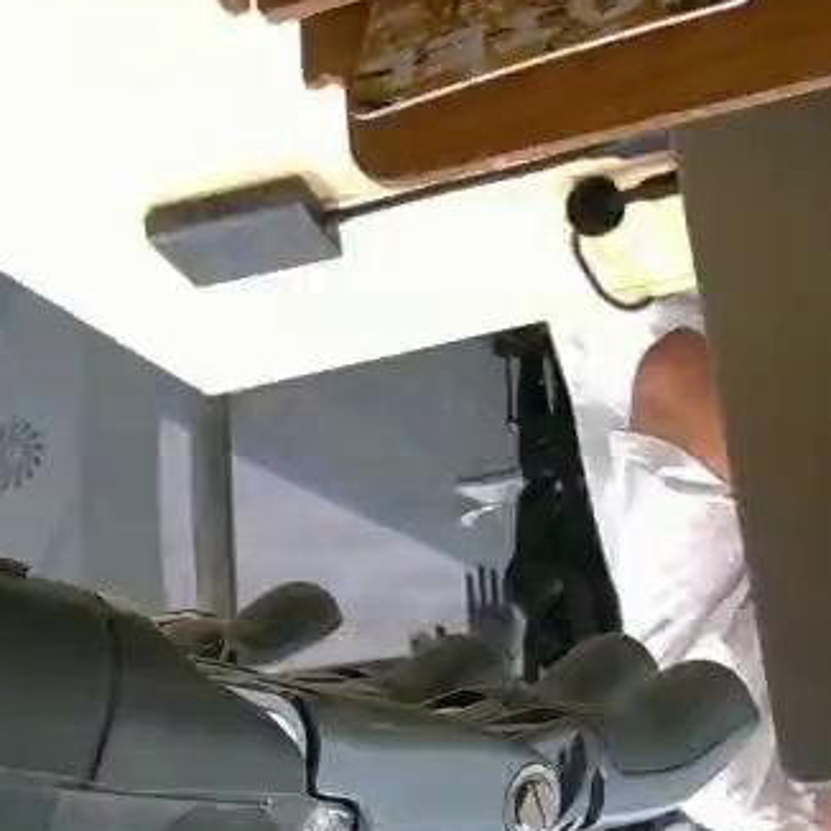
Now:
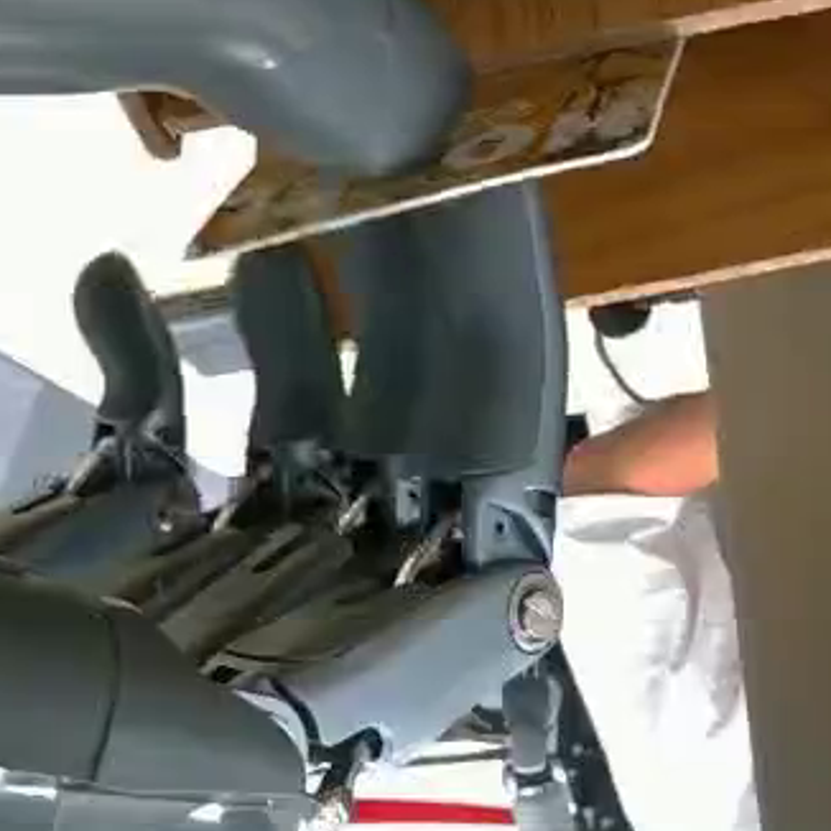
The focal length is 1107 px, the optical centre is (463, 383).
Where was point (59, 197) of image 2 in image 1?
[61, 106]
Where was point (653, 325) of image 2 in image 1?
[629, 223]
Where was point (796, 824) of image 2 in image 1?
[790, 629]
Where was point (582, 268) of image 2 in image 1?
[610, 103]
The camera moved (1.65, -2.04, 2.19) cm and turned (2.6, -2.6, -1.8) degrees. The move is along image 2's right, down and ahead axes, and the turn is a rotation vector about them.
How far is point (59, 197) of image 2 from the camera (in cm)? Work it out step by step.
In image 1: (61, 106)
Lens distortion: small
Without the rotation = (61, 106) rotated by (-2.6, 2.6, 1.8) degrees = (129, 151)
Parallax in x = 129 - 59 = 70 px
Pixels from centre = 129 - 463 = -334 px
Depth = (focal length · move right - pixels from centre · move ahead) / parallax = (1107 · 1.65 - (-334) · 2.19) / 70 = (1826.55 - (-731.46)) / 70 = 2558.01 / 70 = 36.5 cm
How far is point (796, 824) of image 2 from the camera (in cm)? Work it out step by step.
In image 1: (790, 629)
Lens distortion: small
Without the rotation = (790, 629) rotated by (-2.6, 2.6, 1.8) degrees = (841, 698)
Parallax in y = 698 - 824 = -126 px
Pixels from centre = 698 - 383 = 315 px
Depth = (focal length · move down - pixels from centre · move ahead) / parallax = (1107 · (-2.04) - 315 · 2.19) / (-126) = (-2258.28 - 689.85) / (-126) = -2948.13 / (-126) = 23.4 cm
